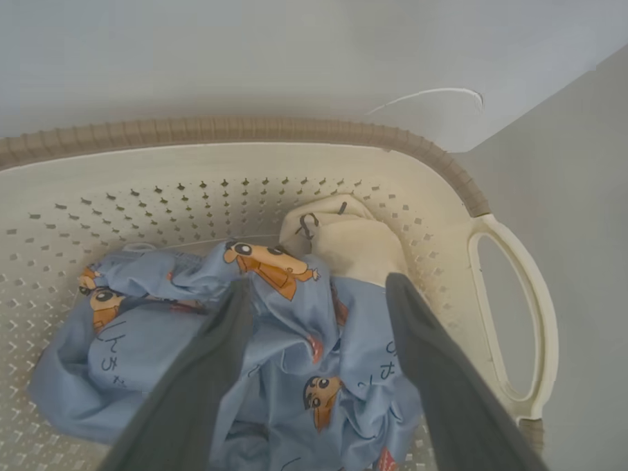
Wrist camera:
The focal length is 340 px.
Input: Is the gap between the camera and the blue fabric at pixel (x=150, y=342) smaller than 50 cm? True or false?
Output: true
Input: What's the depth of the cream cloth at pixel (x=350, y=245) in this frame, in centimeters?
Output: 22.6 cm
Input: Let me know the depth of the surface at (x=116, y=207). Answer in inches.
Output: 8.0 in
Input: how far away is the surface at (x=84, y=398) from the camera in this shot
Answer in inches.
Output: 7.5 in
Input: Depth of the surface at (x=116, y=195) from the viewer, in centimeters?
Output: 19.4 cm
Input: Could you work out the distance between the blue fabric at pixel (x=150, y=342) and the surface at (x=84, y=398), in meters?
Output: 0.049 m
